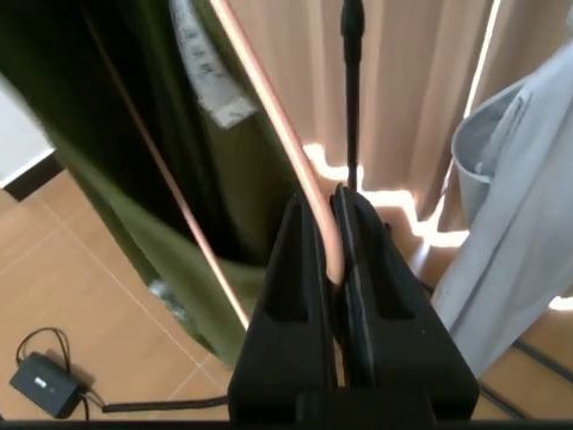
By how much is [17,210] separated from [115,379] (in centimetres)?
83.9

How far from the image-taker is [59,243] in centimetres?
139.9

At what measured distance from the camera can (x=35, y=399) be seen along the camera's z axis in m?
1.061

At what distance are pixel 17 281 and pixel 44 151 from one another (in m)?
0.532

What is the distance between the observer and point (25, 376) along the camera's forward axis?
1094 millimetres

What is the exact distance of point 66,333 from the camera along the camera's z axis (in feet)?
3.975

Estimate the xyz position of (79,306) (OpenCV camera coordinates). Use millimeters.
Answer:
(-661, 293, 1253)

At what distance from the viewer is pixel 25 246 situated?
141.8cm

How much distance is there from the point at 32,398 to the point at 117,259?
1.479 ft

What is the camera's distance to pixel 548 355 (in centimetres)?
94.3

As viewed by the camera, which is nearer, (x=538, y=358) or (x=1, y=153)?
(x=538, y=358)

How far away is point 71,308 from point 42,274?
0.649 ft

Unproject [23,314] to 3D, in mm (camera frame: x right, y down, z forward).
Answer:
(-857, 325, 1277)

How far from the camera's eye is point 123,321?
119.7 cm

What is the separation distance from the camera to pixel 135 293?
1241 mm

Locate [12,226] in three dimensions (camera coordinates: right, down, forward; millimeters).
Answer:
(-1031, 43, 1479)

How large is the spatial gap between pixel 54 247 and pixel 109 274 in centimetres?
26.9

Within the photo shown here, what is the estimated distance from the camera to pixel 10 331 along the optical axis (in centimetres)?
125.3

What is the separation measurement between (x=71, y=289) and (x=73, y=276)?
0.047m
